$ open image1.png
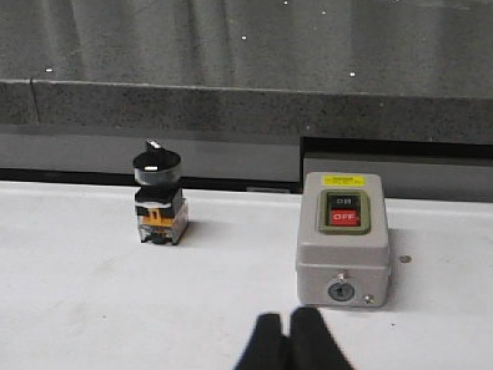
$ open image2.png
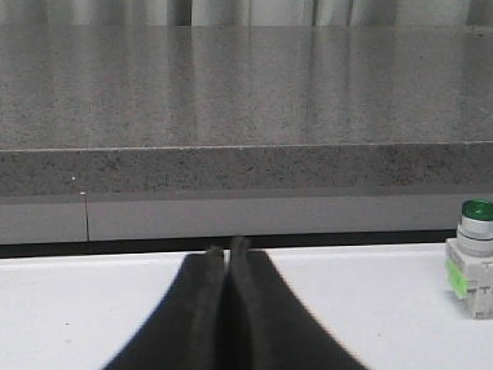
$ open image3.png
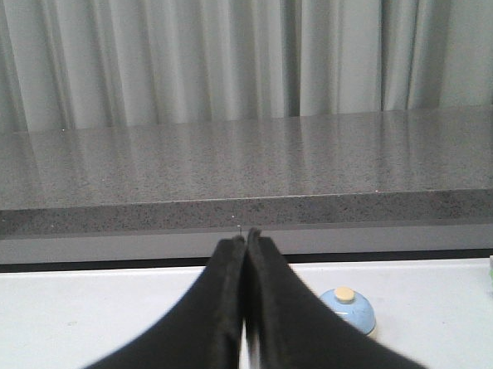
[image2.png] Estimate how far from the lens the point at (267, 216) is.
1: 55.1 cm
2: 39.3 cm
1: 55.1 cm
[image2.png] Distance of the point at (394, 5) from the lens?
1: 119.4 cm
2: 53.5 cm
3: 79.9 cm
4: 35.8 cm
1: 119.4 cm
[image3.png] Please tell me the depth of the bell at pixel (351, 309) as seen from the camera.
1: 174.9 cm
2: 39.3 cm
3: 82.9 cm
2: 39.3 cm
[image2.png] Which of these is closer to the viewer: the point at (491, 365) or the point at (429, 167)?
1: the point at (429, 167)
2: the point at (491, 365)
2: the point at (491, 365)
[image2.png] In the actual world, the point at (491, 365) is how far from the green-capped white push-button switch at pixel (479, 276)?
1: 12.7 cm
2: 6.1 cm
2: 6.1 cm
